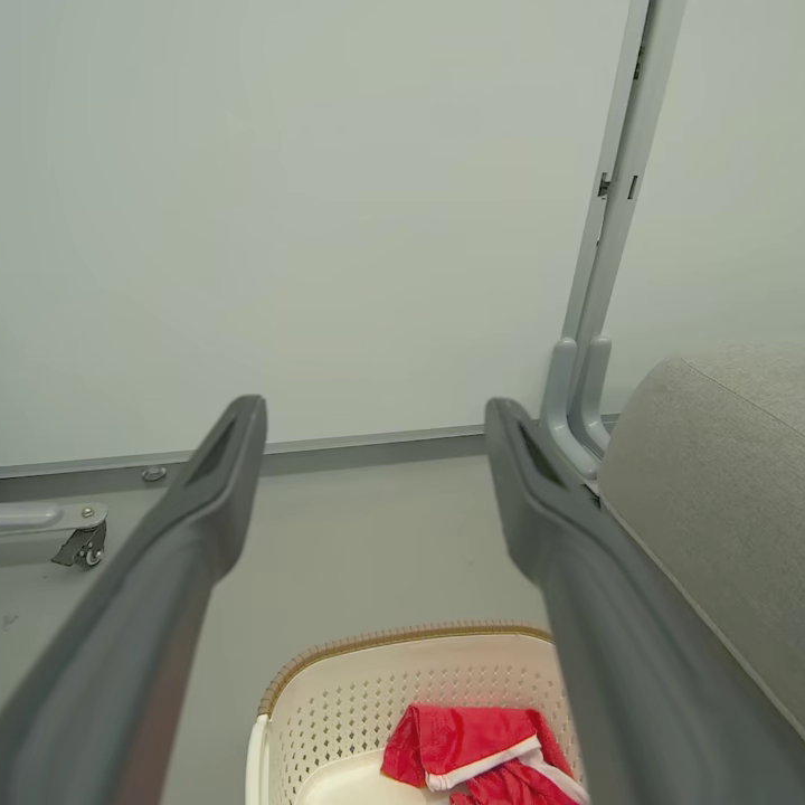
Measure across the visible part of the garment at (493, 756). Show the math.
Physical size ≈ 16.3 cm
Edge pixels: (384, 752), (565, 759)
Size in pixels = √((565 - 384)² + (759 - 752)²) = 181 px
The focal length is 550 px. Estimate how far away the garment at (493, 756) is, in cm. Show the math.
Distance from the camera = focal length × physical size / size in pixels = 550 × 16.3 / 181 = 49.5 cm
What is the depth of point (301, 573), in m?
0.720
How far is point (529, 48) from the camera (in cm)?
67.3
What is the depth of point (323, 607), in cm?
67.3
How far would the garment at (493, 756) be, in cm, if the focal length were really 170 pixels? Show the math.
Distance from the camera = focal length × physical size / size in pixels = 170 × 16.3 / 181 = 15.3 cm
